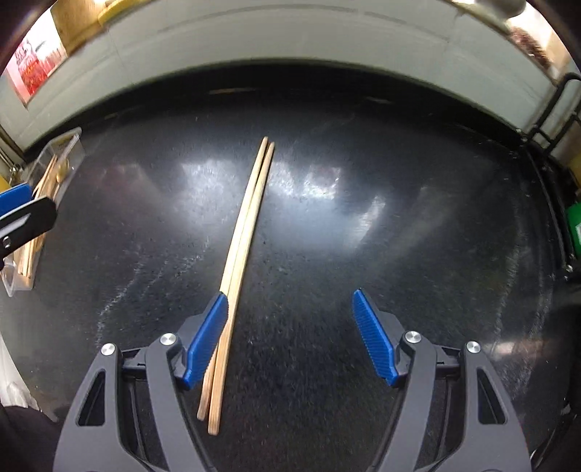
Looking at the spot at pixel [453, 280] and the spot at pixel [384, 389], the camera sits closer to the spot at pixel [384, 389].
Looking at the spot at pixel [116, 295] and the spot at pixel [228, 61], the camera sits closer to the spot at pixel [116, 295].
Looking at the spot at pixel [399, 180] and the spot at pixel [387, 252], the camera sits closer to the spot at pixel [387, 252].
